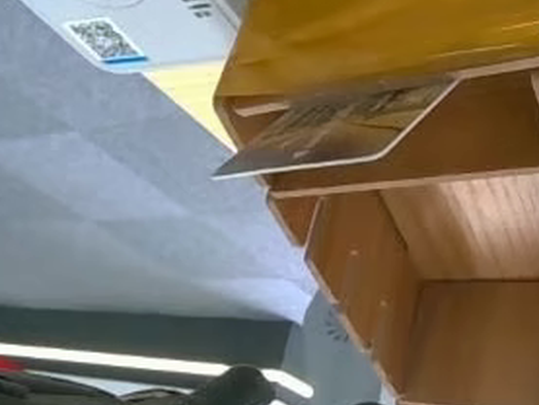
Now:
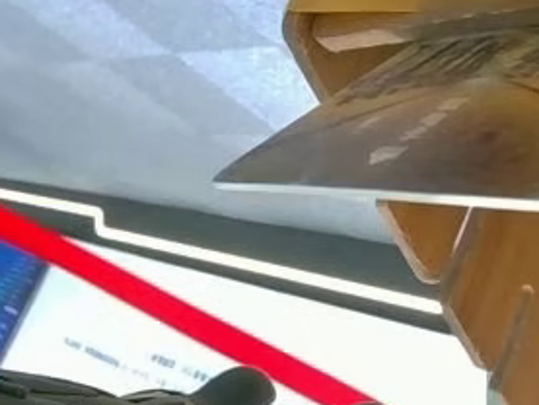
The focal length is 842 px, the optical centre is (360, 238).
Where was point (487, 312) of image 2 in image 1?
[332, 269]
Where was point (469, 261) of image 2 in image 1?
[320, 235]
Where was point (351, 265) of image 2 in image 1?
[163, 345]
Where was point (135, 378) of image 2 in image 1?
out of view
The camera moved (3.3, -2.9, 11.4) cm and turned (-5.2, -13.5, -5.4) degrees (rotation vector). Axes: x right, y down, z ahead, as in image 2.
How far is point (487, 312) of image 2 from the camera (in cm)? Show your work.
Same point in image 1: (332, 269)
Lens distortion: small
With the camera's turn undone = (332, 269) rotated by (5.2, 13.5, 5.4) degrees = (533, 199)
Parallax in y = 199 - 312 = -113 px
Pixels from centre = 199 - 238 = -39 px
Depth = (focal length * move down - pixels from centre * move ahead) / parallax = (842 * (-2.9) - (-39) * 11.4) / (-113) = (-2441.8 - (-444.6)) / (-113) = -1997.2 / (-113) = 17.7 cm
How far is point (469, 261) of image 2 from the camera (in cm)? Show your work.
Same point in image 1: (320, 235)
Lens distortion: small
With the camera's turn undone = (320, 235) rotated by (5.2, 13.5, 5.4) degrees = (525, 163)
Parallax in y = 163 - 261 = -98 px
Pixels from centre = 163 - 238 = -75 px
Depth = (focal length * move down - pixels from centre * move ahead) / parallax = (842 * (-2.9) - (-75) * 11.4) / (-98) = (-2441.8 - (-855)) / (-98) = -1586.8 / (-98) = 16.2 cm
